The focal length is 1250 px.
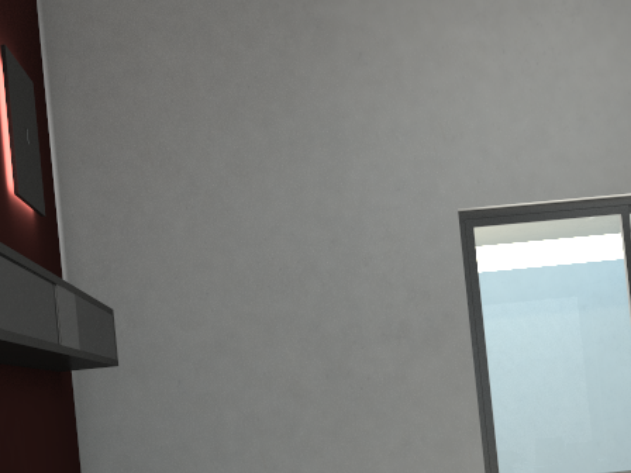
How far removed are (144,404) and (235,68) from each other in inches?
77.5

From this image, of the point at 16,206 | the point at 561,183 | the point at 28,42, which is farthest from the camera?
the point at 561,183

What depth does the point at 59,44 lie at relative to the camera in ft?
23.6

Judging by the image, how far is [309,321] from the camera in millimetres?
7038

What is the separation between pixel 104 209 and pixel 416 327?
1.87 meters

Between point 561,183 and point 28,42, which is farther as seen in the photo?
point 561,183

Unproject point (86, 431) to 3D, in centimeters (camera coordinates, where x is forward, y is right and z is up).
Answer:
(691, -127, -108)

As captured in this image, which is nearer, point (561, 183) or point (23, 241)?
point (23, 241)

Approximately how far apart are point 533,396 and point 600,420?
0.42m

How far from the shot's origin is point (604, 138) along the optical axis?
7.25 metres

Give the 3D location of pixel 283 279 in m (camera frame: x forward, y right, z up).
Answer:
(7.06, -0.18, -0.24)

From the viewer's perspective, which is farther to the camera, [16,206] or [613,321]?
[613,321]

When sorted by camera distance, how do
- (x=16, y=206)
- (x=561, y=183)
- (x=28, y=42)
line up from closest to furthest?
1. (x=16, y=206)
2. (x=28, y=42)
3. (x=561, y=183)

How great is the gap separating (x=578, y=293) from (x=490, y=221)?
0.66 metres

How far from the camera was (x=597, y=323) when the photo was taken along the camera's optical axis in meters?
7.21

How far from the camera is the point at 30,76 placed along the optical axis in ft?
21.9

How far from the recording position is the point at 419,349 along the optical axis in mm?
7044

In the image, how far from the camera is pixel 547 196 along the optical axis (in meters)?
7.19

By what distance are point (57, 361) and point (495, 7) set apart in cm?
346

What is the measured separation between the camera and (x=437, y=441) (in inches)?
275

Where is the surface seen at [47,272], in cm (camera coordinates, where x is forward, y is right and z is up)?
(459, -98, -13)

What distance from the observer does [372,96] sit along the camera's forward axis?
722 cm

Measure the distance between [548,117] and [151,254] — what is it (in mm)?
2401
